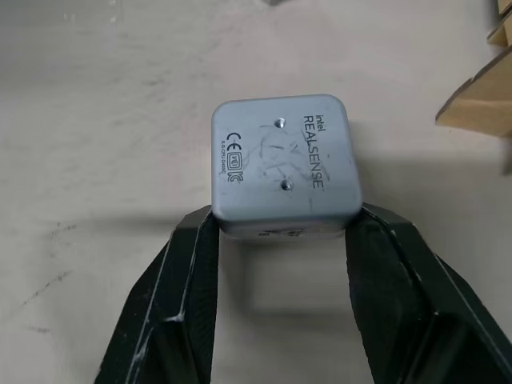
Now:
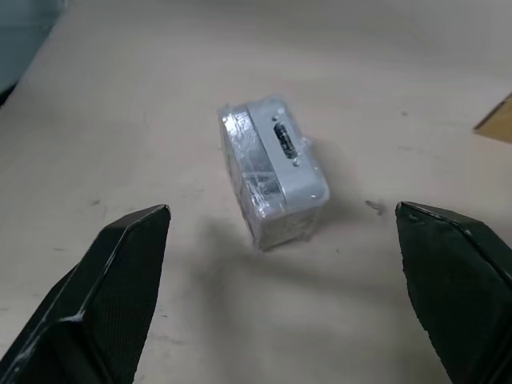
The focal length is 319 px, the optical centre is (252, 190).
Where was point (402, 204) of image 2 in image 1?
on the gripper
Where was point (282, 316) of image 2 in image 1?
[292, 40]
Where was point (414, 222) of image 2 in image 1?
on the gripper
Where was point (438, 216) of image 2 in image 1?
on the gripper
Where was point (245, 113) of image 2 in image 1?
moved
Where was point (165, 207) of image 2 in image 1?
on the gripper
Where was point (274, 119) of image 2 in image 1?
moved
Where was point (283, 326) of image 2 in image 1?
[295, 45]
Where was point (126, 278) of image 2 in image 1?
on the gripper
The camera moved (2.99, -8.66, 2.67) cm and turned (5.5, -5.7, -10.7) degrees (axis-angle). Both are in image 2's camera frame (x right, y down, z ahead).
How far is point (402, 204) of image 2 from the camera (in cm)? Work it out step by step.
Same point in image 1: it moves with the camera, so can't triangulate
Depth by eye ~ 9.4 cm
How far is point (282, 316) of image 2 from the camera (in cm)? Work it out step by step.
Same point in image 1: (292, 40)
Lens distortion: small
Corrected for the turn = (292, 40) rotated by (-5.5, 5.7, 10.7) degrees = (347, 86)
Shift in y = 86 - 316 = -230 px
Pixels from centre = 86 - 190 = -104 px
Depth = (focal length * move down - pixels from centre * move ahead) / shift = (319 * (-8.66) - (-104) * 2.67) / (-230) = (-2762.54 - (-277.68)) / (-230) = -2484.86 / (-230) = 10.8 cm
